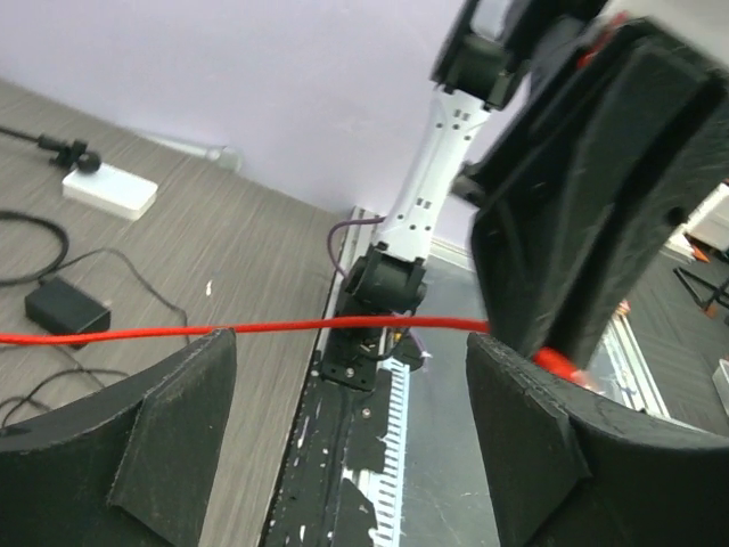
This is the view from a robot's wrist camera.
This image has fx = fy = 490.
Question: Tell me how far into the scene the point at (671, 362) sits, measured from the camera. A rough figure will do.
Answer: 2.85 meters

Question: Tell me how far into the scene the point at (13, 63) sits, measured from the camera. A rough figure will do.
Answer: 0.82 meters

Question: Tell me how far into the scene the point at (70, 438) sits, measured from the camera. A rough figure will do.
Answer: 0.06 meters

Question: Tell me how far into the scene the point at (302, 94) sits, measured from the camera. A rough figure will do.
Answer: 0.80 meters

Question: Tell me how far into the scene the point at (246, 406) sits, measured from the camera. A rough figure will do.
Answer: 0.53 meters

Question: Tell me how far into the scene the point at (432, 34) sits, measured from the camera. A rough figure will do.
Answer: 0.72 meters

